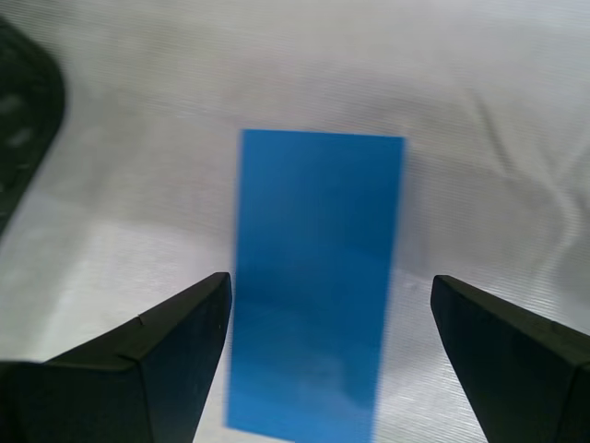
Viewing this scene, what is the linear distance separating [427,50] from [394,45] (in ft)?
0.035

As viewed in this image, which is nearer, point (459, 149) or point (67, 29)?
point (459, 149)

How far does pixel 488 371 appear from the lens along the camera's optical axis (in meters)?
0.078

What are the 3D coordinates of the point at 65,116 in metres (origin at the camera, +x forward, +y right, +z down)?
(0.141, -0.094, -0.042)

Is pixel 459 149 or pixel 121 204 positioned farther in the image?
pixel 121 204

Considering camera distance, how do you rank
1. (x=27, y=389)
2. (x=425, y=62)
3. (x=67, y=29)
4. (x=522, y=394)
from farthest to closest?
(x=67, y=29), (x=425, y=62), (x=522, y=394), (x=27, y=389)

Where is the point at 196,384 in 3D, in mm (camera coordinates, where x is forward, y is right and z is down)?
(81, -24, 37)

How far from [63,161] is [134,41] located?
0.056 metres

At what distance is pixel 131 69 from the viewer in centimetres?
13.5

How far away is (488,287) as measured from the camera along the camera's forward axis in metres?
0.120

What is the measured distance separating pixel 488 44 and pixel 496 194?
4.8 cm

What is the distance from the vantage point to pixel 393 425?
130 mm

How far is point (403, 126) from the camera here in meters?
0.120

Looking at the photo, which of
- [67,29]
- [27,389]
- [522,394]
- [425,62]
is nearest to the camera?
[27,389]

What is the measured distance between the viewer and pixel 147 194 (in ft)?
0.454

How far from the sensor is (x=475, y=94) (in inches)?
4.51

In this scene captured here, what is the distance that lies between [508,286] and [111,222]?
0.149m

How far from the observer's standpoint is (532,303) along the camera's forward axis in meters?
0.118

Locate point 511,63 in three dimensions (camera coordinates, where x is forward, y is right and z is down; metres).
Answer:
(0.112, 0.067, -0.051)

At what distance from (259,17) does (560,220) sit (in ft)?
0.400

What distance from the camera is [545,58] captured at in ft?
0.361

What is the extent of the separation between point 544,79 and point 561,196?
0.037 meters

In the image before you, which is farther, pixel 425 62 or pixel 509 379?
pixel 425 62
